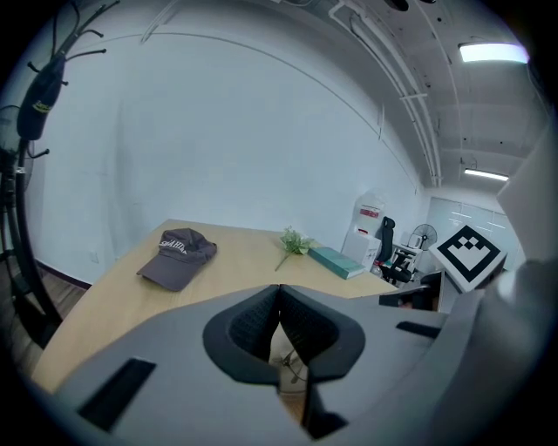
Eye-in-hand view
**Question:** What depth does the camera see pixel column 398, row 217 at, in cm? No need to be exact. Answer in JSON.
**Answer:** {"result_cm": 233}

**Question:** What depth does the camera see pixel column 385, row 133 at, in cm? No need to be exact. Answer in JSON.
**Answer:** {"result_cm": 156}

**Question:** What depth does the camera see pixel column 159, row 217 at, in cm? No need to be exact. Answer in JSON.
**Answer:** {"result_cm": 69}

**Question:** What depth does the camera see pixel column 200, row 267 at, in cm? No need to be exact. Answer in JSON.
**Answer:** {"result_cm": 37}

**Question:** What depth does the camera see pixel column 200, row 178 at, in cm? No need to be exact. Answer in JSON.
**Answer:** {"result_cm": 76}

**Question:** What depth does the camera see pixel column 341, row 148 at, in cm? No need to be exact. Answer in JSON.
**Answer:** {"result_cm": 120}

